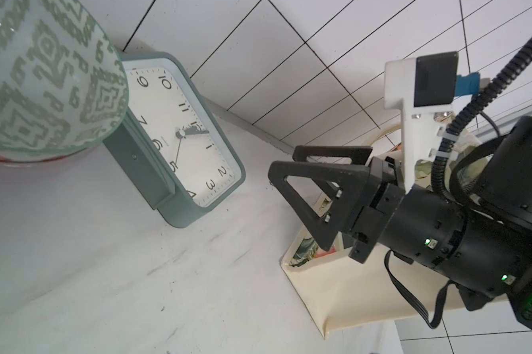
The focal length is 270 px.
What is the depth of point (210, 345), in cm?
25.4
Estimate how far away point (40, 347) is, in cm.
16.4
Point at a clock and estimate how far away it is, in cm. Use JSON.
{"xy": [169, 147], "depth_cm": 24.5}
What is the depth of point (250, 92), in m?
0.395
